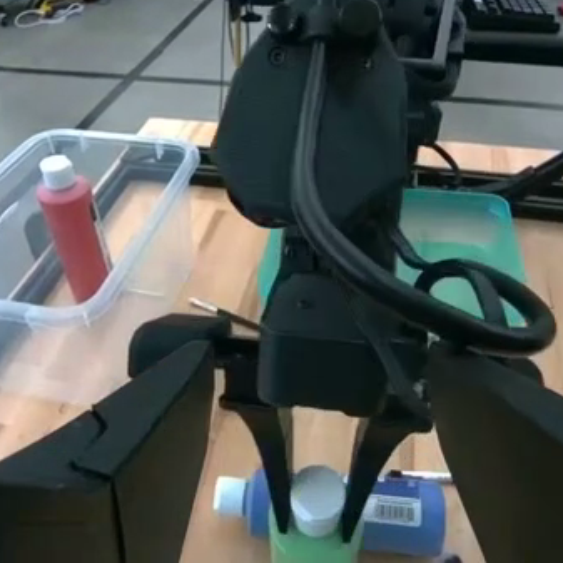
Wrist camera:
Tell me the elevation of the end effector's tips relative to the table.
0.337 metres
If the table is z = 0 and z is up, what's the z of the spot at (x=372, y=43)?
0.360 metres
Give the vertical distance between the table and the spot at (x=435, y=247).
0.000 metres
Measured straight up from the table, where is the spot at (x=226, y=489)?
0.038 metres
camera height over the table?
0.427 metres
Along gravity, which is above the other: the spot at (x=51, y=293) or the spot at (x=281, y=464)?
the spot at (x=281, y=464)
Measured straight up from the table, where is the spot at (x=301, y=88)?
0.351 metres
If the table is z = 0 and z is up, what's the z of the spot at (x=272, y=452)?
0.185 metres
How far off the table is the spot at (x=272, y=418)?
0.205 metres
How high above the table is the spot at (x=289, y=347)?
0.281 metres
